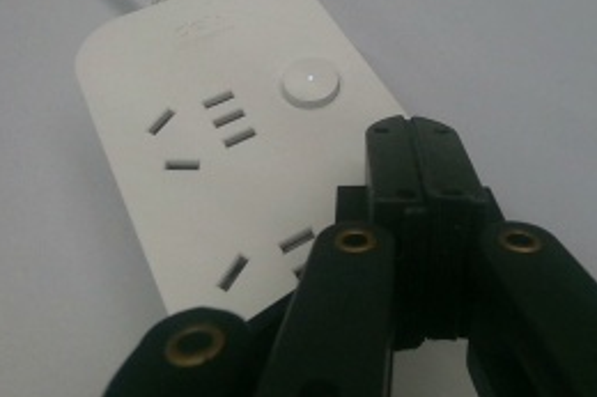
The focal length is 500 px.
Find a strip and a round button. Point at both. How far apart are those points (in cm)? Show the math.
Strip: at (200, 138), depth ≈ 11.6 cm
Round button: at (311, 81), depth ≈ 12.5 cm
Difference across the image ≈ 2.8 cm
Depth difference = 12.5 - 11.6 = 0.9 cm
Distance = √(difference across the image² + depth difference²) = √(2.8² + 0.9²) = 2.9 cm
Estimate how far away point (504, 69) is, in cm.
17.5
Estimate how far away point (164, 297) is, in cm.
9.6
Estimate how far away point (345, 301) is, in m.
0.057
